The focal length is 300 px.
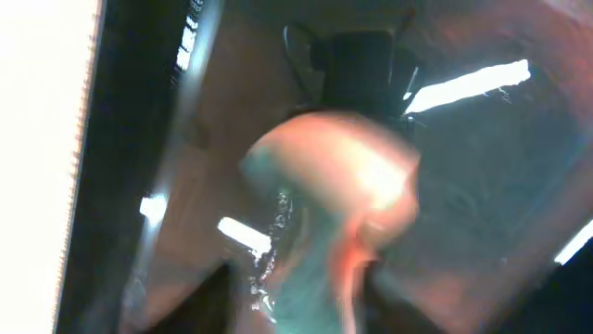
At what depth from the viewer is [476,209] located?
0.120 meters

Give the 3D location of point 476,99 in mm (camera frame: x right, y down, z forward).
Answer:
(64, -25, 107)

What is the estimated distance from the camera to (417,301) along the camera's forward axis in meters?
0.138

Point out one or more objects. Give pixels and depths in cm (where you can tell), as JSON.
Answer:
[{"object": "black tray", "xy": [519, 186], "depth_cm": 11.5}, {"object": "blurred orange-and-teal sponge", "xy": [343, 186]}]

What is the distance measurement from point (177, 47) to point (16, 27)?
84 millimetres

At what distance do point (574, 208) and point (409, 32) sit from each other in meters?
0.092

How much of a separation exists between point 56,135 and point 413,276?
182mm

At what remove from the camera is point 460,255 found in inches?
5.02

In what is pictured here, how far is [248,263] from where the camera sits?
0.147m

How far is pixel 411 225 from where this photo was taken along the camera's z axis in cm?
12.7

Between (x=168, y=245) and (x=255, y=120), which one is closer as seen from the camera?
(x=255, y=120)

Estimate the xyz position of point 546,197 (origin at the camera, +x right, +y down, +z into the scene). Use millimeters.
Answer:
(95, 11, 114)

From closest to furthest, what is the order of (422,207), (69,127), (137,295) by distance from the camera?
(422,207), (69,127), (137,295)

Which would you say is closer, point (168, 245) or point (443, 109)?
point (443, 109)

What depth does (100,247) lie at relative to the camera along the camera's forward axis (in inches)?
5.15

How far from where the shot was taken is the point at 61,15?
5.00 inches

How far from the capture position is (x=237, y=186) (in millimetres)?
135

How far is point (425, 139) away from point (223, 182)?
8.7 centimetres
